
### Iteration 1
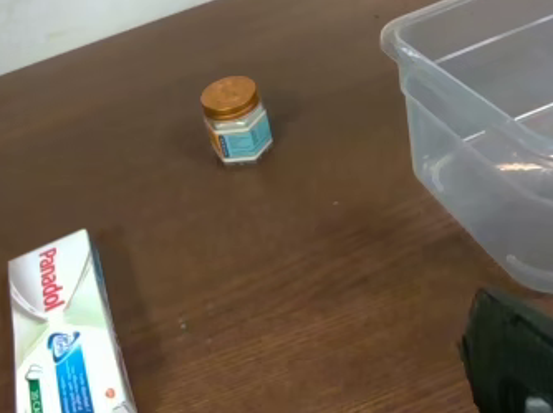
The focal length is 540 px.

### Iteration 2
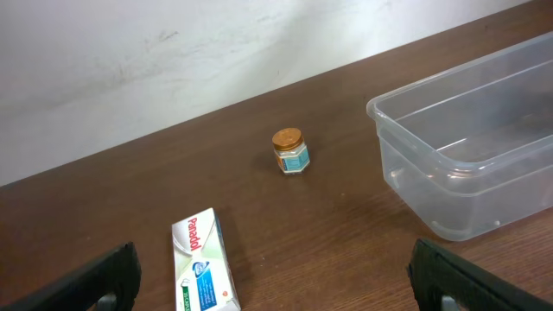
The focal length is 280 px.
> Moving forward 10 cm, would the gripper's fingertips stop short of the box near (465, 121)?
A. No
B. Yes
B. Yes
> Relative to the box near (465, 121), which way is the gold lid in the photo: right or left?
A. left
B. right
A. left
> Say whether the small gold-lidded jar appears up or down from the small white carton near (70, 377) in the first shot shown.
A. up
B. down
A. up
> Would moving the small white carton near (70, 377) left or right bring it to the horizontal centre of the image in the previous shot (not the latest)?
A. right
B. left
A. right
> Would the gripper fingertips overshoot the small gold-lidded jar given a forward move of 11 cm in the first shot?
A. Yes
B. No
B. No
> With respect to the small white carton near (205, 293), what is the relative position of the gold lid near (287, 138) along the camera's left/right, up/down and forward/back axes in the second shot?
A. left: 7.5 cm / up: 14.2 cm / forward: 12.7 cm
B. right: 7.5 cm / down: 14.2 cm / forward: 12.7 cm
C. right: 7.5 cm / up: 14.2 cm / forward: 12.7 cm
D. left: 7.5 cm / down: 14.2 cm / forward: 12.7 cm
C. right: 7.5 cm / up: 14.2 cm / forward: 12.7 cm
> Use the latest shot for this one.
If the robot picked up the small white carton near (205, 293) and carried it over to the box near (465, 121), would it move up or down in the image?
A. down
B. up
B. up
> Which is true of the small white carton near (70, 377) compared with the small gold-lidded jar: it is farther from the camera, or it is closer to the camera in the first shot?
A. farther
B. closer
B. closer
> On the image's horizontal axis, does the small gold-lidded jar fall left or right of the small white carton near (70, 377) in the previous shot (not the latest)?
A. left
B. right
B. right
